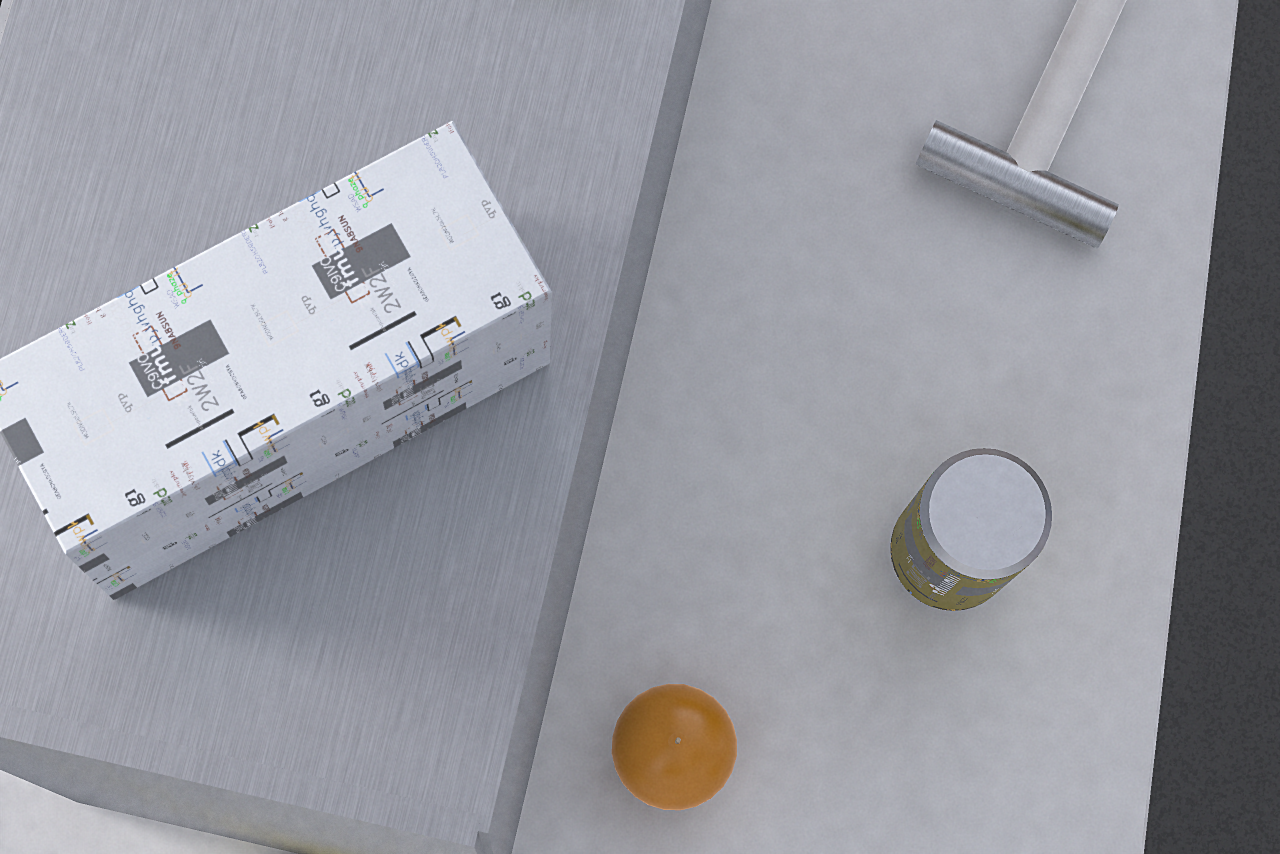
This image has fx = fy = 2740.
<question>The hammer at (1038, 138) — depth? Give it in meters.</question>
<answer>1.50 m</answer>
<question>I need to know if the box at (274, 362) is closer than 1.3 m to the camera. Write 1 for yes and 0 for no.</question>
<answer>1</answer>
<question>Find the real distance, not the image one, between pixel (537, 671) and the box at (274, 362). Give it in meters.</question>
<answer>0.28 m</answer>
